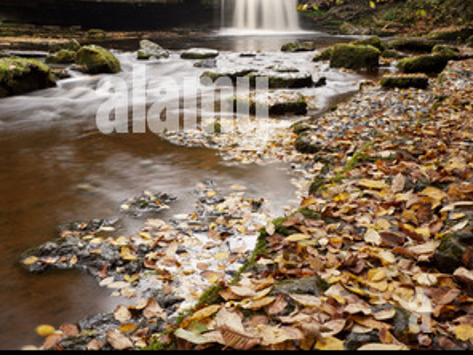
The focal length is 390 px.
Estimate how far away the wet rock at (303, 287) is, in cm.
212.3
